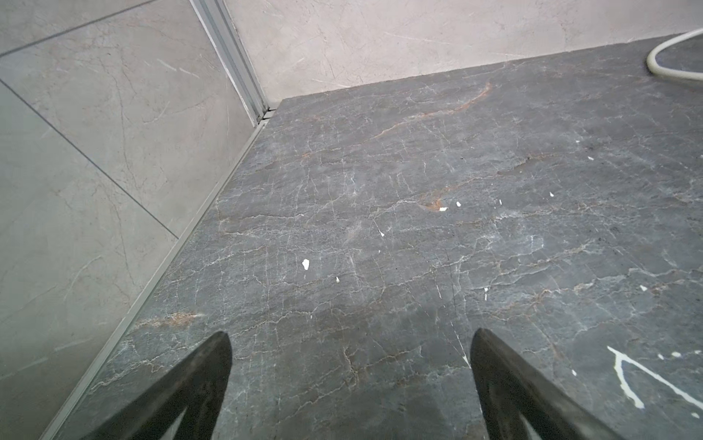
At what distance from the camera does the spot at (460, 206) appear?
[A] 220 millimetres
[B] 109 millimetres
A
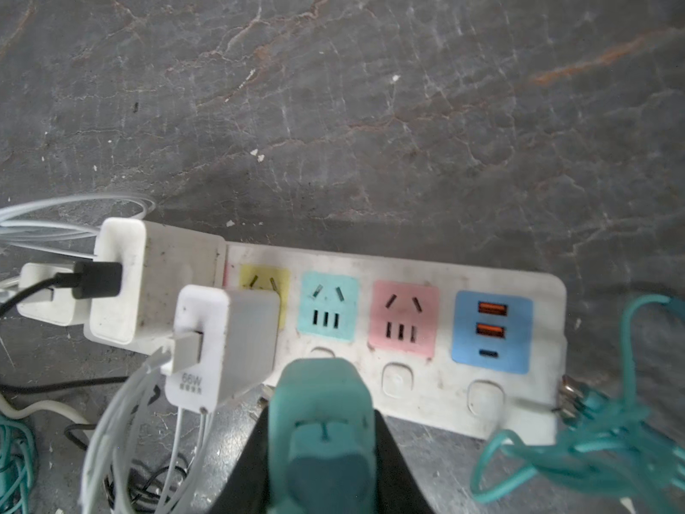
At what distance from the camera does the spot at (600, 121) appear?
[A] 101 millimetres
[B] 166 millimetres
B
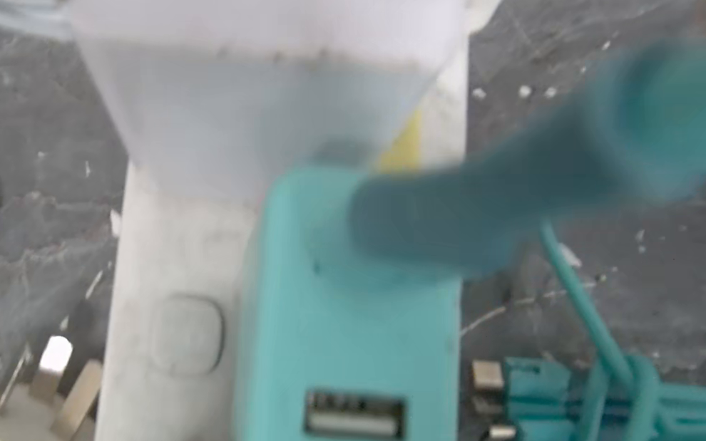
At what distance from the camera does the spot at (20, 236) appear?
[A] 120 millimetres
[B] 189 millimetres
A
